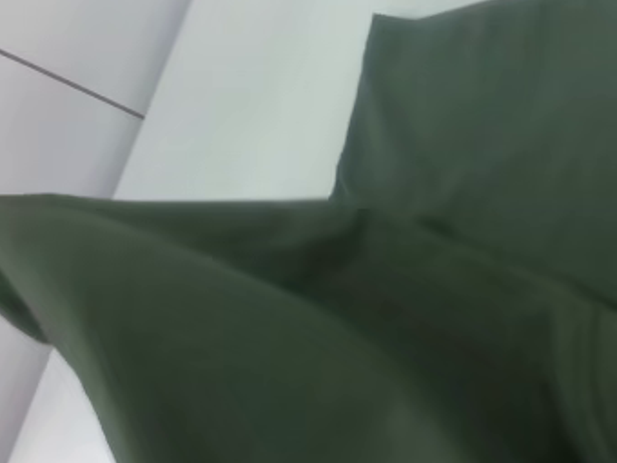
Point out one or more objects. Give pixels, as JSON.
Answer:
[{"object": "draped cloth", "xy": [351, 422]}]

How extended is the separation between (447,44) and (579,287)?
0.198 metres

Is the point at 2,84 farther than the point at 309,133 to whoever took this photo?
Yes

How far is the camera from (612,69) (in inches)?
19.87

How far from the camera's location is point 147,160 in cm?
92.7

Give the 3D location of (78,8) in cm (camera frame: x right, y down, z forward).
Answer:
(-19.0, -18.6, 94.2)

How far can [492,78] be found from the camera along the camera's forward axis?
1.881ft

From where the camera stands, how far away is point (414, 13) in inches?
26.26

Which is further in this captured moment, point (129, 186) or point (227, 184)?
point (129, 186)

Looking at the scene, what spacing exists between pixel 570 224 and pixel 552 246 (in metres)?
0.013

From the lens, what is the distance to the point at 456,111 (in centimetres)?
58.9

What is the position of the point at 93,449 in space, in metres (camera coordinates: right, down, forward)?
(-0.156, 0.160, 0.823)

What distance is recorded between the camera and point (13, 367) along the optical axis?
3.156 feet

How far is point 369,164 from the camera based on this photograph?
636 millimetres

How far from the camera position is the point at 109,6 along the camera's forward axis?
0.955 meters

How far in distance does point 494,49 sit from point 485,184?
8.2 cm

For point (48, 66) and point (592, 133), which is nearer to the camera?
point (592, 133)

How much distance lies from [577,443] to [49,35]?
0.653m
